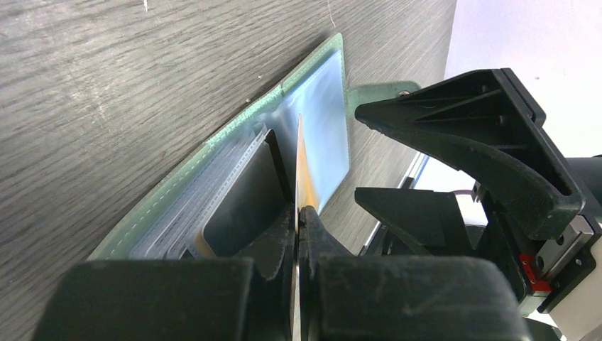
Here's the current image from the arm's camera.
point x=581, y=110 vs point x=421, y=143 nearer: point x=421, y=143
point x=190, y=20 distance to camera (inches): 3.8
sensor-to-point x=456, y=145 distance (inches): 5.7
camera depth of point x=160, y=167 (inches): 3.9
